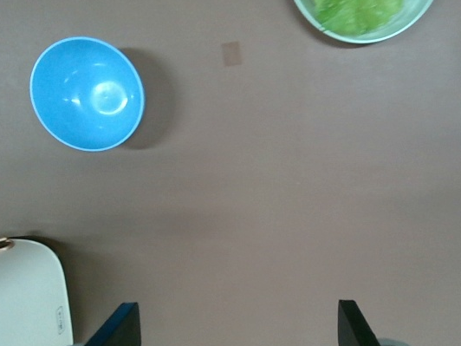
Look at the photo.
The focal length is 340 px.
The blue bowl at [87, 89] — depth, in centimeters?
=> 44.5 cm.
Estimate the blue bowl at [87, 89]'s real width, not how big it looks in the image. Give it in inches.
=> 5.4 in.
